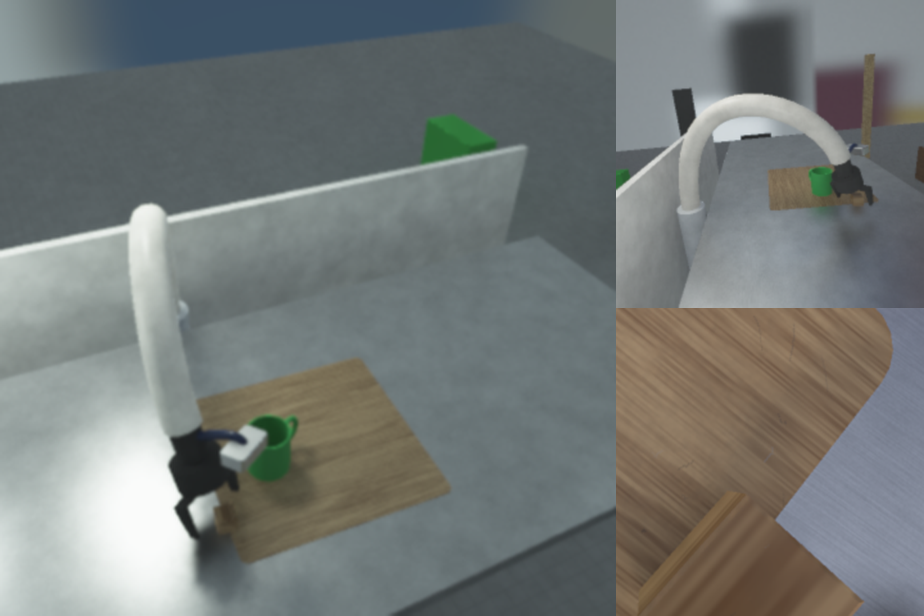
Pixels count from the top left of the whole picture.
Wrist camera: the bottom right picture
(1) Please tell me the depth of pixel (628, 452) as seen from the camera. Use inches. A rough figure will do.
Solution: Relative to the camera, pixel (628, 452) sits at a depth of 6 inches.
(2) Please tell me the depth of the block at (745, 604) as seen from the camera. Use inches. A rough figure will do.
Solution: Relative to the camera, the block at (745, 604) sits at a depth of 5 inches.
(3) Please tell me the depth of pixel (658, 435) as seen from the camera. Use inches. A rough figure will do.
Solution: Relative to the camera, pixel (658, 435) sits at a depth of 6 inches.
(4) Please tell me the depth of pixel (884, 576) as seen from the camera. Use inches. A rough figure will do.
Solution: Relative to the camera, pixel (884, 576) sits at a depth of 7 inches.
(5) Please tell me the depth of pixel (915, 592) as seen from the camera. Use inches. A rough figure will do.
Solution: Relative to the camera, pixel (915, 592) sits at a depth of 7 inches.
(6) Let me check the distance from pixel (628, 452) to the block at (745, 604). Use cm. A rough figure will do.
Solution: The straight-line distance between pixel (628, 452) and the block at (745, 604) is 5 centimetres.
